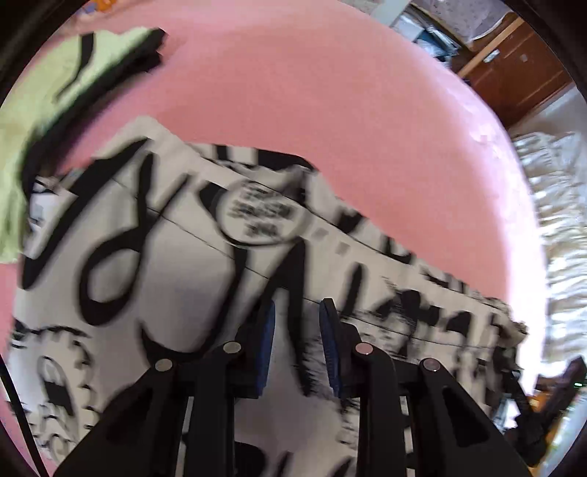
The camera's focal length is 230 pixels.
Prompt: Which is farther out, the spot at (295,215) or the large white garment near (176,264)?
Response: the spot at (295,215)

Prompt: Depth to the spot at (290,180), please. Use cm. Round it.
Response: 16 cm

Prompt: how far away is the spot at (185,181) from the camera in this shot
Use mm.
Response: 133 mm

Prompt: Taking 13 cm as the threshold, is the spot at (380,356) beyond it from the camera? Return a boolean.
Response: false

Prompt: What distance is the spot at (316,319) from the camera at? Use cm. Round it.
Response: 13 cm

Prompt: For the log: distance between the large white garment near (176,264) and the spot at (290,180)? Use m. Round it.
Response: 0.10 m

